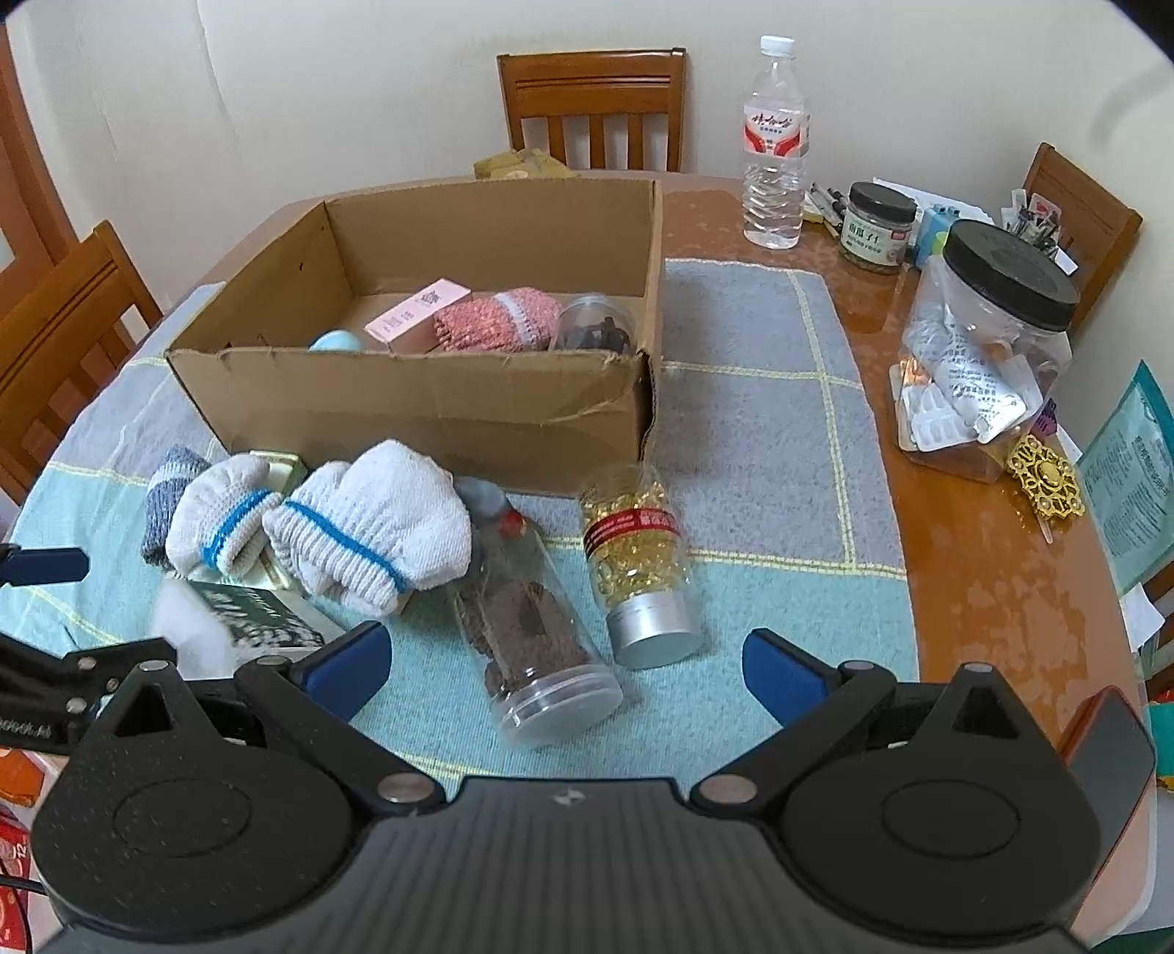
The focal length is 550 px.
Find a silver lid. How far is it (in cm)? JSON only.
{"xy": [654, 627], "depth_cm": 20.9}
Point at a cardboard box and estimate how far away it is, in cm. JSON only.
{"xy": [523, 422], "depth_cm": 24.4}
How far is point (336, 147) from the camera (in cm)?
103.6
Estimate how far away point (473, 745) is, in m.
0.220
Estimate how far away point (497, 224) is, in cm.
37.7
